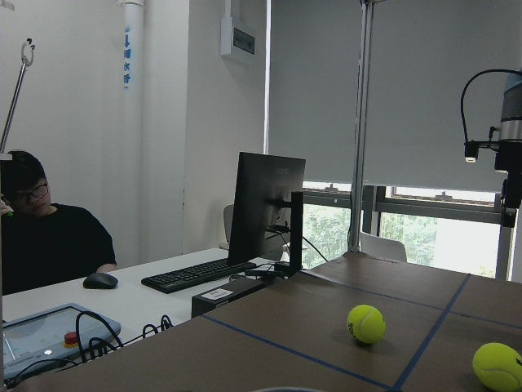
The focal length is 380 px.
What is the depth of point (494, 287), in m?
1.071
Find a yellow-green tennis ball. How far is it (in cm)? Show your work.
Position in the image: (367, 326)
Opposite edges: (347, 324), (385, 324)
Apparent span = 385 − 347 = 38 px
Real span ≈ 6.6 cm
Depth = focal length × real span / apparent span = 380 × 6.6 / 38 = 66.0 cm
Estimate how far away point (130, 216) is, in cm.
260.2
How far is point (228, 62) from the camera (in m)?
2.719
